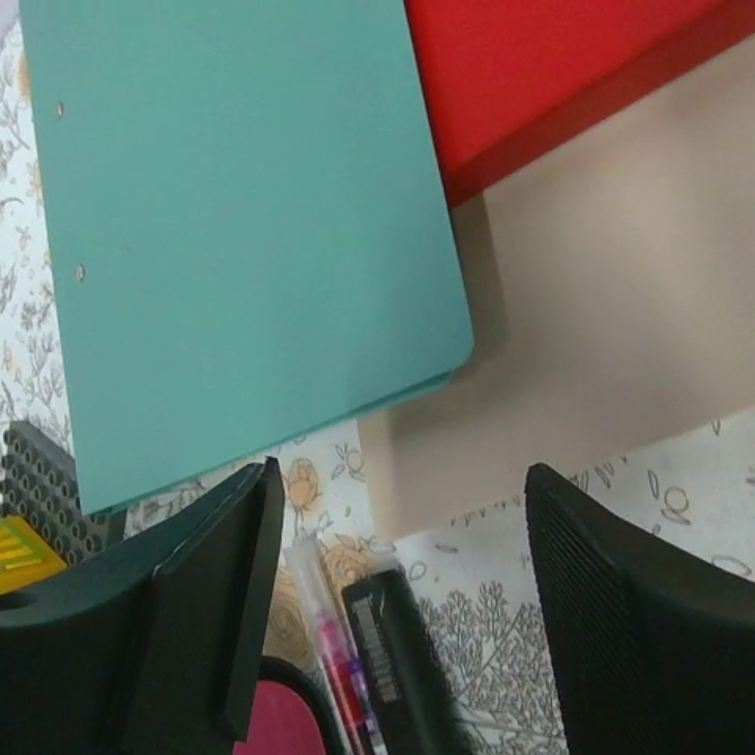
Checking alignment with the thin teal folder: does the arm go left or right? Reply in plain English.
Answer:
My answer: left.
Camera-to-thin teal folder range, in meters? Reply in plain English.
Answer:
Estimated at 0.226 m.
